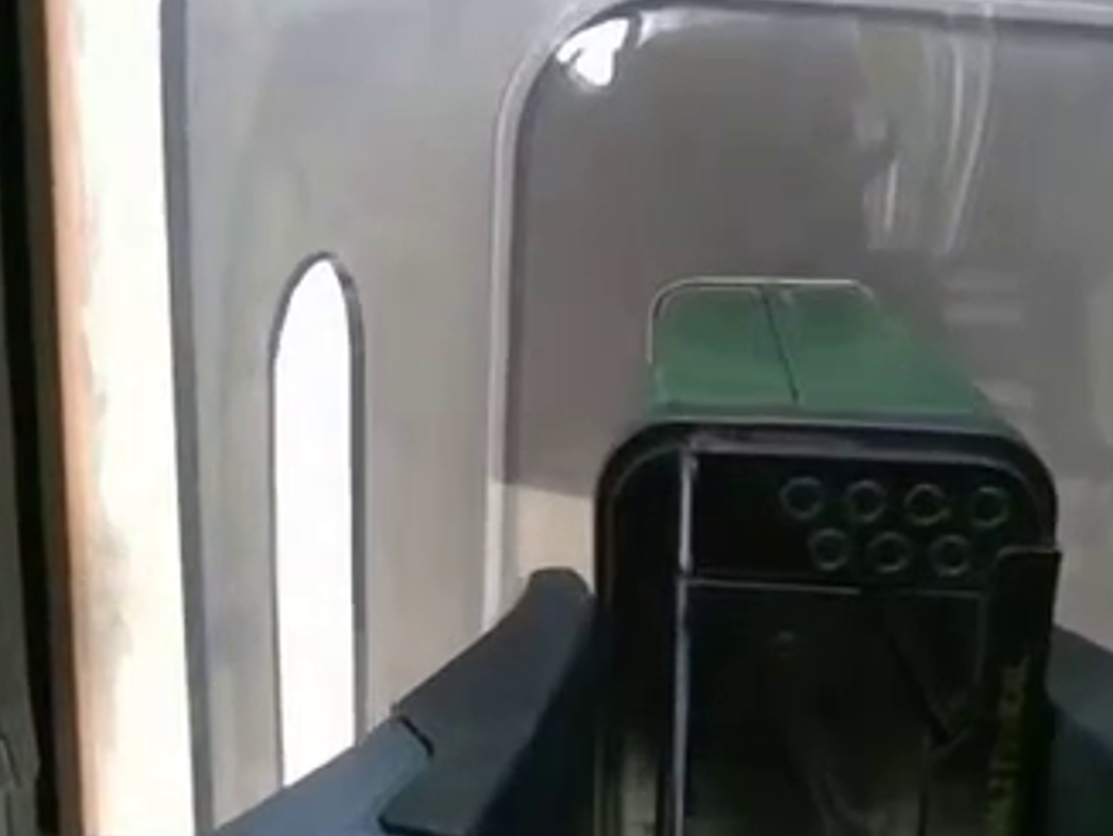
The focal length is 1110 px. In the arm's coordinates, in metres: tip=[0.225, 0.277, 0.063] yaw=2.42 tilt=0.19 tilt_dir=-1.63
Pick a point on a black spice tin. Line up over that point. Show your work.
Black spice tin: pixel (838, 738)
Spot straight below the gripper: (757, 632)
Gap right in the picture ~ 0.007 m
Gap up in the picture ~ 0.003 m
Picture right, in the arm's axes = (cos(yaw), sin(yaw)) = (cos(2.42), sin(2.42)) = (-0.751, 0.661)
Picture up, in the arm's axes = (-sin(yaw), cos(yaw)) = (-0.661, -0.751)
Move = gap right * picture right + gap up * picture up = 0.007 * (-0.751, 0.661) + 0.003 * (-0.661, -0.751) = (-0.007, 0.002) m
Target = tip + move = (0.225, 0.277) + (-0.007, 0.002) = (0.218, 0.279) m
Distance to move = sqrt((-0.007)**2 + 0.002**2) = 0.007 m
Lined up before moving (within 0.02 m)? 0.007 < 0.02, so yes
